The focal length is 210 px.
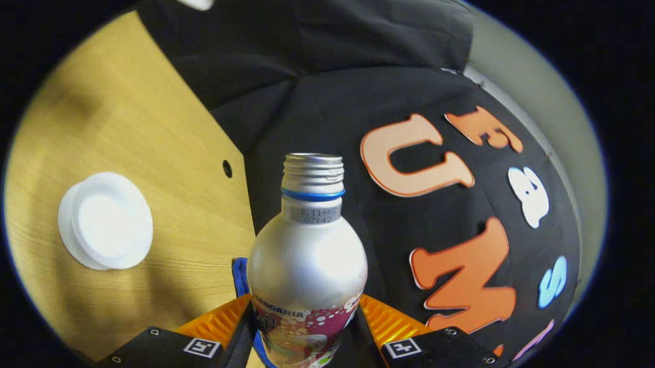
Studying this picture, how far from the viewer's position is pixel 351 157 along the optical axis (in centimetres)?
60.1

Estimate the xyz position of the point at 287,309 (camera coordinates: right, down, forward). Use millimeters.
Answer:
(-15, 60, 69)

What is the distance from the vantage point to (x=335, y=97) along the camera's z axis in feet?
2.258

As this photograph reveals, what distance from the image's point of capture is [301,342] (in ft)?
0.250

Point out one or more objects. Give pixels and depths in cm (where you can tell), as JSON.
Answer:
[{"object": "pink printed label", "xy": [324, 327], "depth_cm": 7.4}, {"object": "pale wooden table", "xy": [148, 118], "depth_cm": 24.0}, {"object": "round white lidded teacup", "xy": [105, 221]}]

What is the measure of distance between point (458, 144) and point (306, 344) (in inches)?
29.44

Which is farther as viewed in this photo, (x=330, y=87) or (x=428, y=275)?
(x=330, y=87)

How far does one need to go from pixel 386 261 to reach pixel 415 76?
0.892 metres

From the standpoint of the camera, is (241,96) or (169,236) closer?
(169,236)

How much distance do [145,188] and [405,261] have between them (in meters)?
0.543

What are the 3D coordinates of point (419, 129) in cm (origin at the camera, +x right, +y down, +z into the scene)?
(32.1, -22.0, 62.8)

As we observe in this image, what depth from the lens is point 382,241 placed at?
1.520 ft

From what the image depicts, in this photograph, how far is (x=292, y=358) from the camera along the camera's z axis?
0.082 m

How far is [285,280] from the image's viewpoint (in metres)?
0.070

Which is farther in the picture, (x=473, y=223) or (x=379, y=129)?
(x=379, y=129)

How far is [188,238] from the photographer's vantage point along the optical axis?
0.272 meters

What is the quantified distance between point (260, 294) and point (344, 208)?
459 mm

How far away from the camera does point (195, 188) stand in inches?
13.62
